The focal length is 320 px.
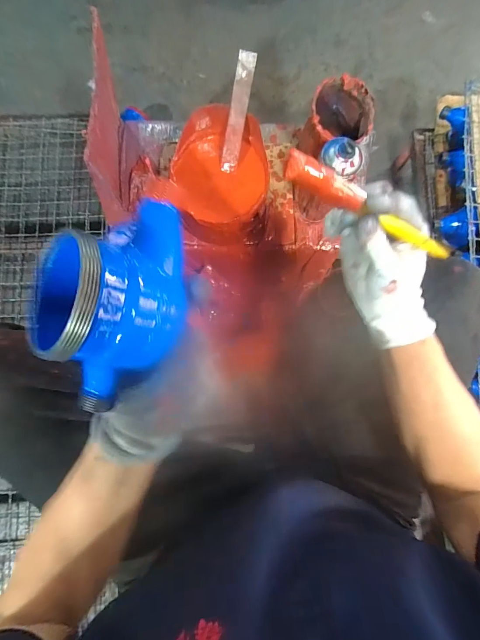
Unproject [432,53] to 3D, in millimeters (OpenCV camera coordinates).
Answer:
(538, -744, 903)

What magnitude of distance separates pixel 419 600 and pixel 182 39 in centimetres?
115.5

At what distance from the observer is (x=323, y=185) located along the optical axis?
9.56 inches

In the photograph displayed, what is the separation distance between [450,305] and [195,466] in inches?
15.90

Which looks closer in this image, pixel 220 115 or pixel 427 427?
pixel 427 427

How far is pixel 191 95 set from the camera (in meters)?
0.88

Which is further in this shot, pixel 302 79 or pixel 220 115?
pixel 302 79

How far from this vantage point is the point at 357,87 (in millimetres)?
521

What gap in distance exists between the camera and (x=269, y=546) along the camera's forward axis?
241 millimetres

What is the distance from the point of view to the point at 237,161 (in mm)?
518

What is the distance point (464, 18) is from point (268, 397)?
1171 mm

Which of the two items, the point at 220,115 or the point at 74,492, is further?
the point at 220,115

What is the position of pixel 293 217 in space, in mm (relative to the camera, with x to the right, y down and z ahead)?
(102, -192, 608)

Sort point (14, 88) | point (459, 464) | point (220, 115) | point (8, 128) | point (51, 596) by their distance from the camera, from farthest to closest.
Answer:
point (14, 88), point (8, 128), point (220, 115), point (459, 464), point (51, 596)

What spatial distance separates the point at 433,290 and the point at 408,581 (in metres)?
0.34

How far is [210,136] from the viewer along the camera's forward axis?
1.707ft

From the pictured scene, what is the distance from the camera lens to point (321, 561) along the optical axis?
0.24 m

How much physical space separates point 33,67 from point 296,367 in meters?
1.02

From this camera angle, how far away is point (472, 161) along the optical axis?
64.1 cm

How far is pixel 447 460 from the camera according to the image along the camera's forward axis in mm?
325

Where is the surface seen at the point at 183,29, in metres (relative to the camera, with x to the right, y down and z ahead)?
(-0.149, -0.768, 0.854)

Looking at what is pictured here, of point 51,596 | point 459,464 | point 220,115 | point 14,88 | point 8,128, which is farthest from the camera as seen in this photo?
point 14,88

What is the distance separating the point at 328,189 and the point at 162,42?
940mm
